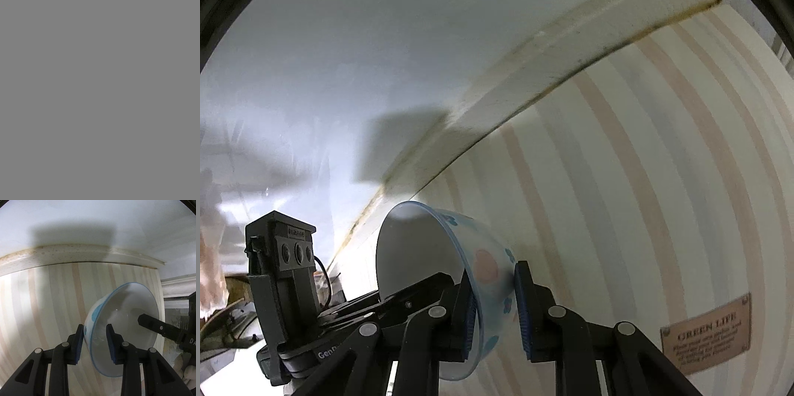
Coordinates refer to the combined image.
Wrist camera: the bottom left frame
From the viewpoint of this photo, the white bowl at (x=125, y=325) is 15.9 cm away.
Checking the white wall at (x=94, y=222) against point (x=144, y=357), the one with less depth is point (x=144, y=357).
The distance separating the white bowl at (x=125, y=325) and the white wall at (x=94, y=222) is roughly 18.0 cm.
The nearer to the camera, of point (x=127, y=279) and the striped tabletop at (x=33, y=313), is the striped tabletop at (x=33, y=313).
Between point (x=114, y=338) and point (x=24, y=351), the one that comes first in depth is point (x=114, y=338).
